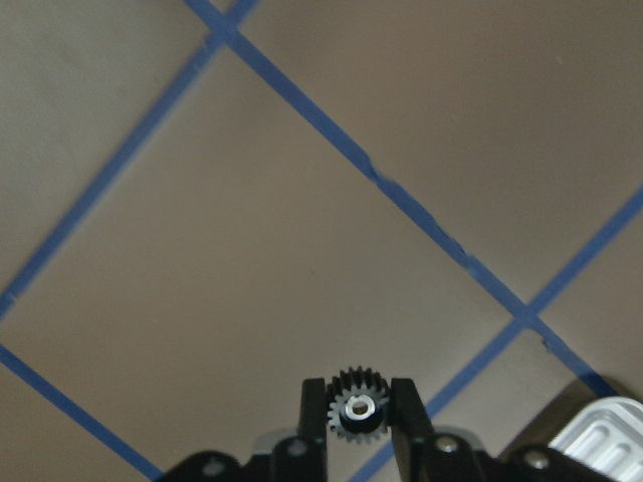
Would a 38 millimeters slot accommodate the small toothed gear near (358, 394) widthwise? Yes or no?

yes

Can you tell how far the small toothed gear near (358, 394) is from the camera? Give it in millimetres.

145 millimeters

